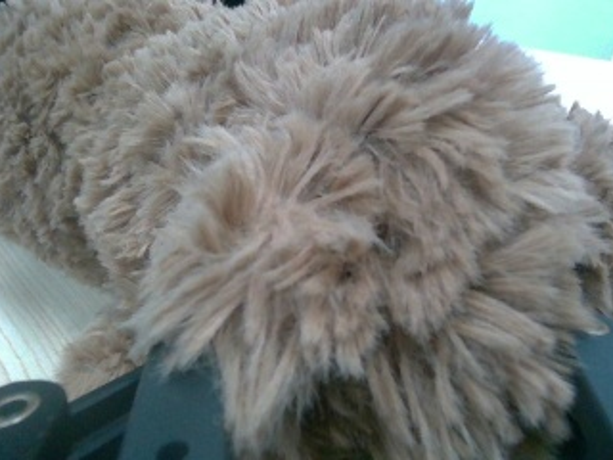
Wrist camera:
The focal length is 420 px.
The camera is separated from the teddy bear at pixel (326, 250) by 6 centimetres.
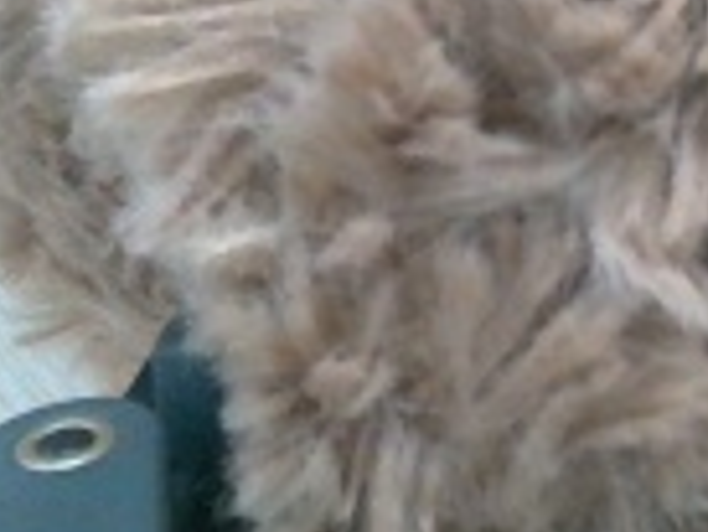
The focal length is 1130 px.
The camera is separated from the brown bear at pixel (586, 229) by 7 centimetres.
